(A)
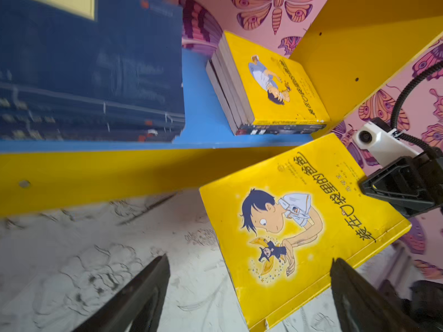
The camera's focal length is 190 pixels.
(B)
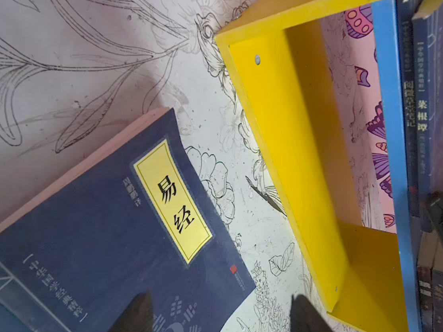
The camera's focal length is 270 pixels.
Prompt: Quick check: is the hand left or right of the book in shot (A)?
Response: left

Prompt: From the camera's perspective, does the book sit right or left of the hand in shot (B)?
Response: left

